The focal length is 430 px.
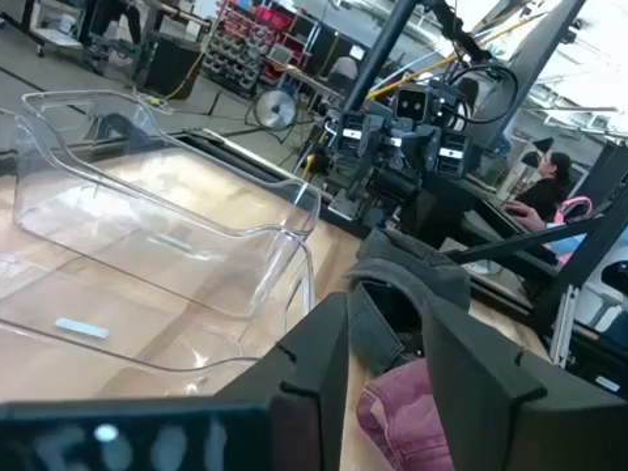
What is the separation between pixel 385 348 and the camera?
371 mm

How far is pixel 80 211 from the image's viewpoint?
14.43 inches

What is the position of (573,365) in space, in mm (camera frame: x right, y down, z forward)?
(444, 223, 680)

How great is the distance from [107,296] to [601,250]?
2.288 feet

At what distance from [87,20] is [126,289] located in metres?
3.967

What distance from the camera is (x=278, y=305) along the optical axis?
37.6cm

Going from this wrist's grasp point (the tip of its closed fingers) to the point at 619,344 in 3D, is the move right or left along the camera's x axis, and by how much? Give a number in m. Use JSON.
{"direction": "right", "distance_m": 0.511}

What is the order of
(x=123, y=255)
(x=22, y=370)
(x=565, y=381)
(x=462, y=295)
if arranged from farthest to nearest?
(x=462, y=295)
(x=123, y=255)
(x=22, y=370)
(x=565, y=381)

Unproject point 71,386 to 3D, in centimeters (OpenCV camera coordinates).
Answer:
(-12.9, 8.1, 23.6)

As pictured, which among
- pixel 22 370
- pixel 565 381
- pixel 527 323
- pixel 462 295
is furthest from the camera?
pixel 527 323

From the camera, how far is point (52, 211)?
0.353 m

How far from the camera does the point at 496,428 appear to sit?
0.064 metres

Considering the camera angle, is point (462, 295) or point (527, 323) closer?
point (462, 295)

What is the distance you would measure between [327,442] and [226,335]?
257mm

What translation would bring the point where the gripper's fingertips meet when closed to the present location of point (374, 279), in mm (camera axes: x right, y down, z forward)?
(45, 26, 336)

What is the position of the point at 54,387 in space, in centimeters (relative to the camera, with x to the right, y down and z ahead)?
(-13.5, 8.0, 23.3)

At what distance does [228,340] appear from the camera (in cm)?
30.9

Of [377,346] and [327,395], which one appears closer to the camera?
[327,395]

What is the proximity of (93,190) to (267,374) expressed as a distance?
370 mm

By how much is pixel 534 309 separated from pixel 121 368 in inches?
27.07

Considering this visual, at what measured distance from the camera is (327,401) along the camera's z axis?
0.065 m

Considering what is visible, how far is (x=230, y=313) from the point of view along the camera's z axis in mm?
333

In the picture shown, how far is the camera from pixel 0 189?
343 mm

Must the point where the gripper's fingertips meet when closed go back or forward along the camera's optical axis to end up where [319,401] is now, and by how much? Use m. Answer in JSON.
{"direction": "back", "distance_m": 0.049}

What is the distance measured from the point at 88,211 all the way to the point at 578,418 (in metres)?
0.396

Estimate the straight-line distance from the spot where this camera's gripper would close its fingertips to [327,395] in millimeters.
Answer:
47

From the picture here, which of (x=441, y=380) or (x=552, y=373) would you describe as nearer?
(x=552, y=373)
